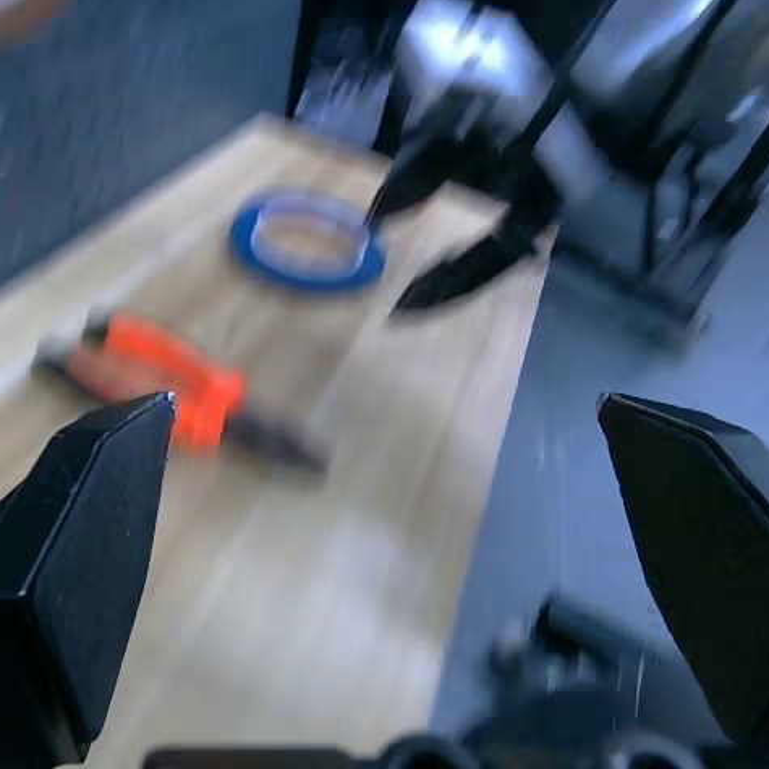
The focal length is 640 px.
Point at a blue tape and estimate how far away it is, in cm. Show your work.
Pixel: (263, 258)
Opposite edges: (236, 218), (382, 266)
Size in the image = sqrt((382 - 236)^2 + (266 - 218)^2) = 154 px
True size: about 10.9 cm
Distance = focal length * true size / size in the image = 640 * 10.9 / 154 = 45.3 cm
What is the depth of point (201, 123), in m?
0.534
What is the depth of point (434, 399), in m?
0.369
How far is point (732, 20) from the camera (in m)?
0.237
